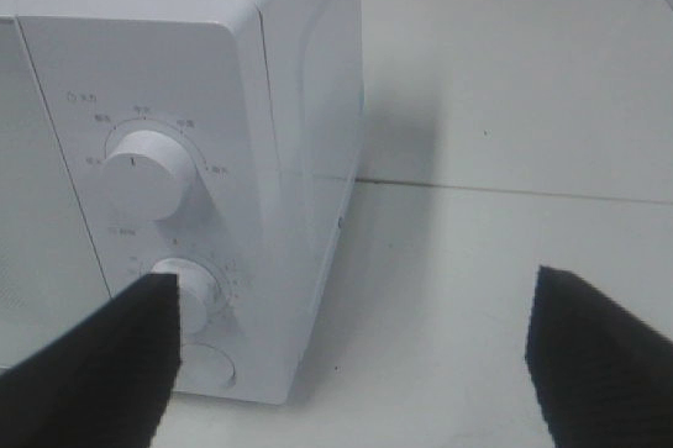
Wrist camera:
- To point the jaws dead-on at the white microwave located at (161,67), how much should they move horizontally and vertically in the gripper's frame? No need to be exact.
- left: 77 mm and up: 15 mm
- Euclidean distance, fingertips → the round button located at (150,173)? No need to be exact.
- ~172 mm
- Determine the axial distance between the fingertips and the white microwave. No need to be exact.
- ~153 mm
